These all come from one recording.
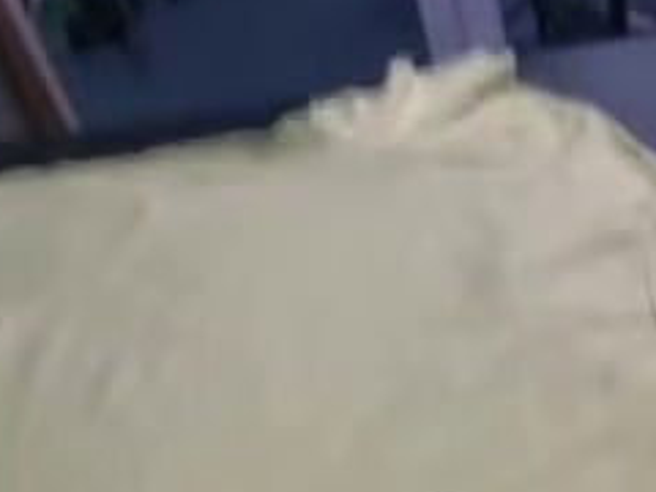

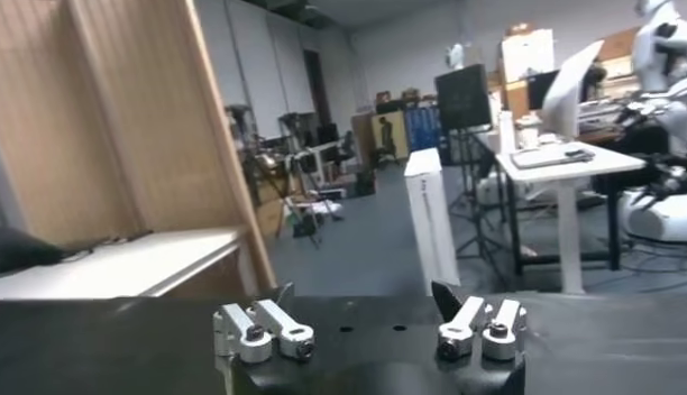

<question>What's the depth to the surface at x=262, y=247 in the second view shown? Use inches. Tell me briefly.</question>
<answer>Estimated at 51.9 inches.</answer>
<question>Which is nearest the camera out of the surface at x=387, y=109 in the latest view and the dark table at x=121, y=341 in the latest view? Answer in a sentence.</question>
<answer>The dark table at x=121, y=341 in the latest view is nearer.</answer>
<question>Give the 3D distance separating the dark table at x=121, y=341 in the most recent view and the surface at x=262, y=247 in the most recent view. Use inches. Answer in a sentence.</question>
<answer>My estimate is 25.9 inches.</answer>
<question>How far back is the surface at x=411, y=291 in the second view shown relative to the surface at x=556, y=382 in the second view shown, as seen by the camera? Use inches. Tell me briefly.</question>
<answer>Around 78.8 inches, I think.</answer>
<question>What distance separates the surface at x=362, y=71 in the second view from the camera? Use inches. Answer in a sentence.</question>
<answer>It's 276.8 inches away.</answer>
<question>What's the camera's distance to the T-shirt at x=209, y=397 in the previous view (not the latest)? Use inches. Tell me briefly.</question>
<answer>Approximately 18.4 inches.</answer>
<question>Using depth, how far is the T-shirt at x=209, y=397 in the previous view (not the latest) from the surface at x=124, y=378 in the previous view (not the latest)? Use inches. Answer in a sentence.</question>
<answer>My estimate is 2.5 inches.</answer>
